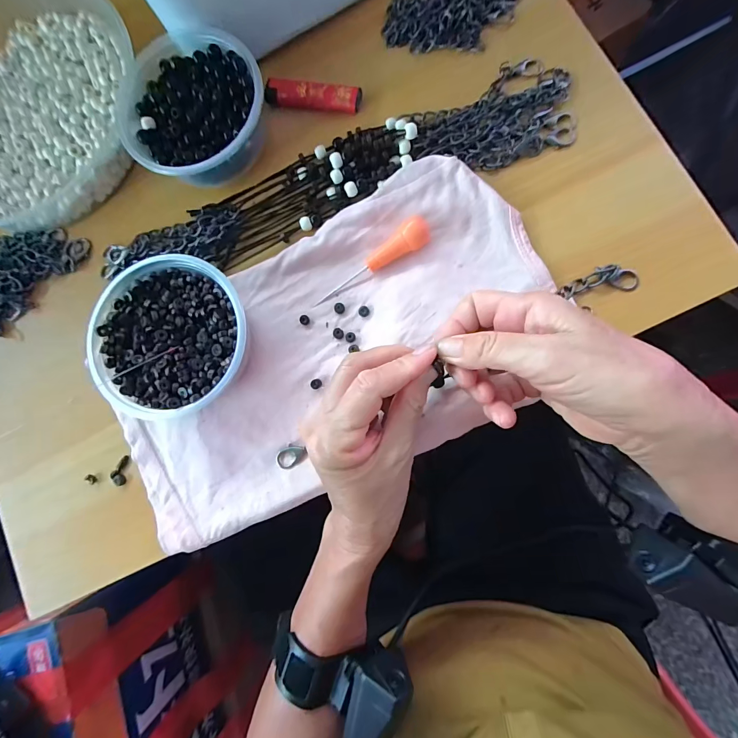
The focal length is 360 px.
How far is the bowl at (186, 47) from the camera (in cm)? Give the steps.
Endpoints: (193, 29), (193, 185)
Physical span ≈ 12.2 cm
Span in the image = 185 - 29 = 156 px
Distance from the camera = focal length * physical span / span in the image = 360 * 12.2 / 156 = 28.2 cm
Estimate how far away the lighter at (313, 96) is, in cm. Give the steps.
Endpoints: (264, 91), (361, 101)
Physical span ≈ 7.9 cm
Span in the image = sqrt((361 - 264)^2 + (101 - 91)^2) = 98 px
Distance from the camera = focal length * physical span / span in the image = 360 * 7.9 / 98 = 29.0 cm
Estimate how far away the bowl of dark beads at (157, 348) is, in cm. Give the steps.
Endpoints: (166, 254), (166, 419)
Physical span ≈ 11.9 cm
Span in the image = 419 - 254 = 165 px
Distance from the camera = focal length * physical span / span in the image = 360 * 11.9 / 165 = 26.0 cm
